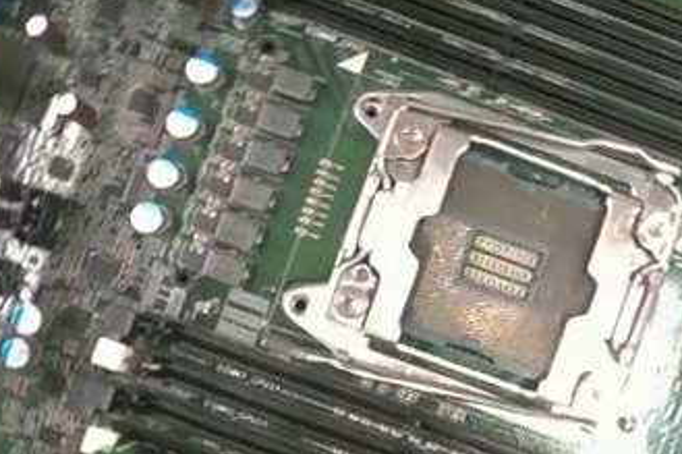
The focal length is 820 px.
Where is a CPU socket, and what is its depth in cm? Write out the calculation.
Location: (506, 249)
Edge pixels: (462, 400), (534, 130)
Size in pixels = √((534 − 462)² + (400 − 130)²) = 279 px
Physical size ≈ 7.5 cm
Depth = focal length × physical size ÷ size in pixels = 820 × 7.5 ÷ 279 = 22.0 cm
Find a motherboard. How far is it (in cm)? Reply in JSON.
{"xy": [382, 212], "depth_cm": 21.7}
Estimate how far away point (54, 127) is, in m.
0.219
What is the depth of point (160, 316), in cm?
22.0
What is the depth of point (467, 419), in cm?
22.1
